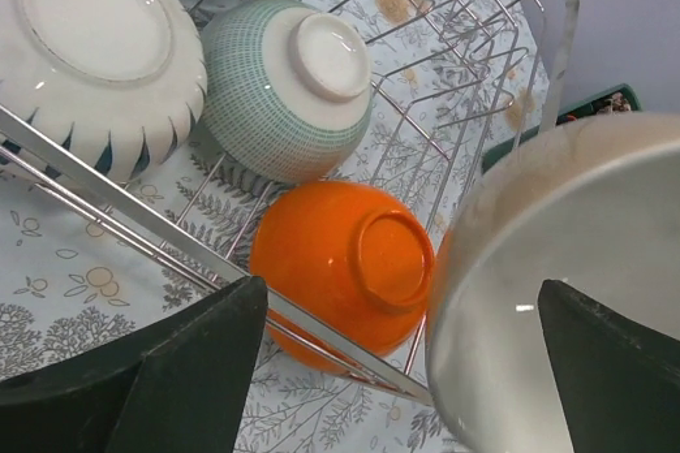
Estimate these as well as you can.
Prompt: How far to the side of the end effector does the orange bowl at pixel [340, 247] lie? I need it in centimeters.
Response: Left by 3.2cm

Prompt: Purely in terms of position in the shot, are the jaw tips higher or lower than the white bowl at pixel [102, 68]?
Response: Lower

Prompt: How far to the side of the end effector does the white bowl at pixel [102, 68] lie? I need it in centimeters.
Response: Left by 11.6cm

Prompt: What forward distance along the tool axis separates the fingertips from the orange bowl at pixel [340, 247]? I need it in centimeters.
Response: 7.6cm

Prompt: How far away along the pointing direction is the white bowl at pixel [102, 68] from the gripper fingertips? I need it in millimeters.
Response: 89mm

